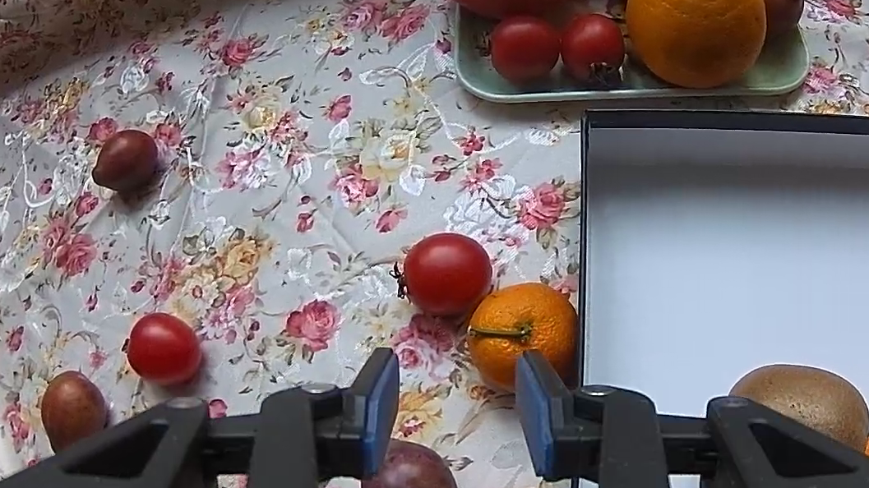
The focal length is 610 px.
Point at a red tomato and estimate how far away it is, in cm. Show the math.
Pixel: (447, 273)
Opposite edges: (417, 308), (475, 240)
Size in pixels = sqrt((475 - 417)^2 + (308 - 240)^2) = 89 px
Physical size: about 3.7 cm
Distance = focal length * physical size / size in pixels = 610 * 3.7 / 89 = 25.4 cm
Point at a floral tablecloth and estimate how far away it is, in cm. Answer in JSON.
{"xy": [280, 166], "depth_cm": 31.1}
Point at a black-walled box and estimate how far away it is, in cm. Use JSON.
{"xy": [815, 146], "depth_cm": 24.2}
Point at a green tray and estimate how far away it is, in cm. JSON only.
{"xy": [786, 68], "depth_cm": 28.2}
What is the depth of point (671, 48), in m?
0.260
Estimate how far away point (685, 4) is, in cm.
24.6
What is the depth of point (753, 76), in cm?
28.6
